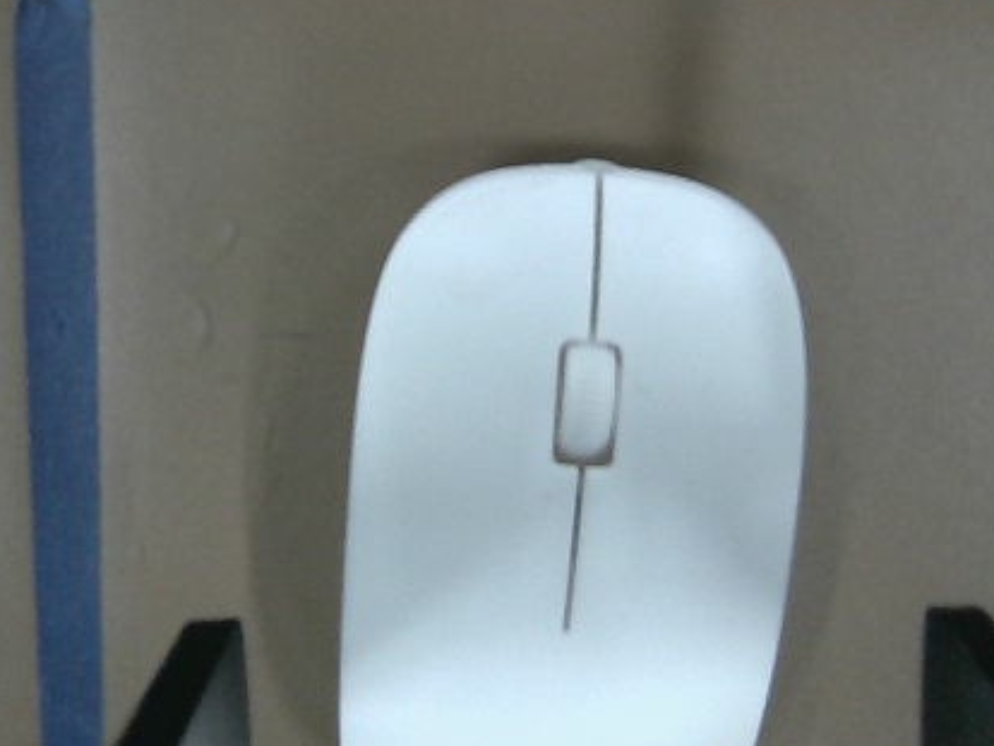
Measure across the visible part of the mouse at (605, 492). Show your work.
True span: about 5.8 cm
Opposite edges: (352, 481), (798, 501)
Span in pixels = sqrt((798 - 352)^2 + (501 - 481)^2) = 446 px
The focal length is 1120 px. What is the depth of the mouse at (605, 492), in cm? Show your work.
Distance from the camera = focal length * true span / span in pixels = 1120 * 5.8 / 446 = 14.6 cm
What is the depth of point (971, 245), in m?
0.15
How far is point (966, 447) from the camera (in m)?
0.16
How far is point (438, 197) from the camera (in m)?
0.14
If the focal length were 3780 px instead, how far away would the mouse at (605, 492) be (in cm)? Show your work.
Distance from the camera = focal length * true span / span in pixels = 3780 * 5.8 / 446 = 49.2 cm
